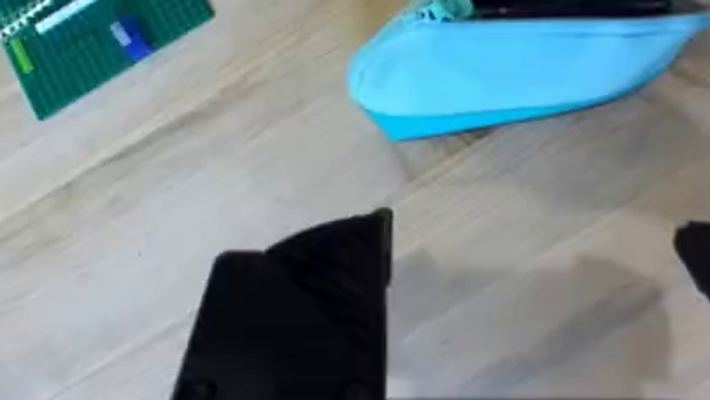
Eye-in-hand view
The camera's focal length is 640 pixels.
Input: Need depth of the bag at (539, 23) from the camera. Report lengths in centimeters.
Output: 36.0
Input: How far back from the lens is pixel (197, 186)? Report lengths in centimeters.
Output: 48.5
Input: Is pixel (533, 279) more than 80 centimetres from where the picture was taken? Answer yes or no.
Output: no
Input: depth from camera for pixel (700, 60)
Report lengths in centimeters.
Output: 43.8
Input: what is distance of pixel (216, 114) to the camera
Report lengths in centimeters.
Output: 49.3
